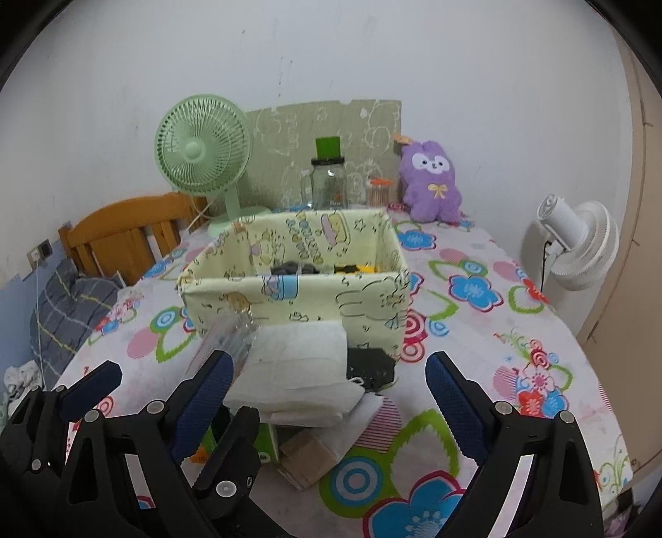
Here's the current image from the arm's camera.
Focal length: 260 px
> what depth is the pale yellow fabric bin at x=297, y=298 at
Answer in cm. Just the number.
18.9
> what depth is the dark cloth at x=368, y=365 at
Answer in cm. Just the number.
19.1
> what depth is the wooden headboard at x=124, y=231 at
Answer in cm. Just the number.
69.6
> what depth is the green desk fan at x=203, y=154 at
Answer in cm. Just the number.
38.8
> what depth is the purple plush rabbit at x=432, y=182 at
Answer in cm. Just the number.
48.7
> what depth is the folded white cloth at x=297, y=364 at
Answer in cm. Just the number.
14.7
